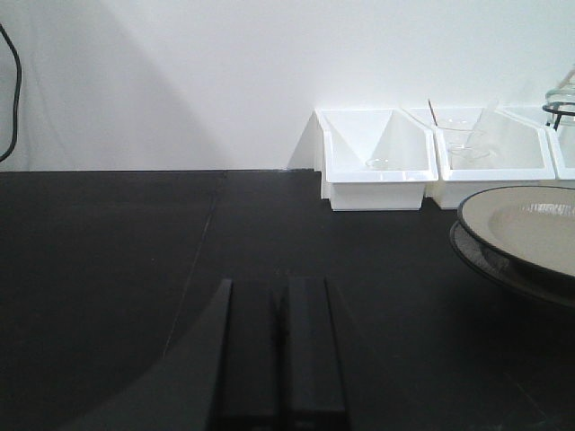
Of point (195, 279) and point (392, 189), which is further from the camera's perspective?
point (392, 189)

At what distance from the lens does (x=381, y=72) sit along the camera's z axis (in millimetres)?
783

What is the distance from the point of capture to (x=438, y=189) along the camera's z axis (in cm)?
64.9

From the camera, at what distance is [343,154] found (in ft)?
2.69

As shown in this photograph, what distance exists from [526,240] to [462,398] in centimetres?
20.1

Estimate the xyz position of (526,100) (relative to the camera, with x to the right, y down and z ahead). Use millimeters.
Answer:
(445, -175, 804)

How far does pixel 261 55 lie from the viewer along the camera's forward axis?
2.528ft

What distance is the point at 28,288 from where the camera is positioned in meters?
0.47

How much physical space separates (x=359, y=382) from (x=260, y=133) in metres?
0.76

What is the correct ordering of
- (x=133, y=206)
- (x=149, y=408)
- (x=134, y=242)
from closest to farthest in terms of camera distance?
(x=149, y=408) < (x=134, y=242) < (x=133, y=206)

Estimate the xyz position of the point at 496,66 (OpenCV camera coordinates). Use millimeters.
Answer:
(380, -229, 780)

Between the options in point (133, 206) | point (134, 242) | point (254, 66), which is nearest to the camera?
point (134, 242)

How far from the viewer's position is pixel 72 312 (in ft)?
1.43

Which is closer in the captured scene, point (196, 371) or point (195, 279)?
point (196, 371)

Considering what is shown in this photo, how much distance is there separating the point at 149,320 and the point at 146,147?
1.562 ft

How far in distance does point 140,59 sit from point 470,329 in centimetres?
66.3

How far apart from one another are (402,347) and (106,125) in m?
0.66

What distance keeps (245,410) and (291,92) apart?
75.4 centimetres

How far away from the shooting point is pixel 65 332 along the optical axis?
406 millimetres

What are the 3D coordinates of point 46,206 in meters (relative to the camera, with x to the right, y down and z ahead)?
(-0.359, 0.016, 0.683)

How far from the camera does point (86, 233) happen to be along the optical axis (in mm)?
594

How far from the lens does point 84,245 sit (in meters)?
0.56
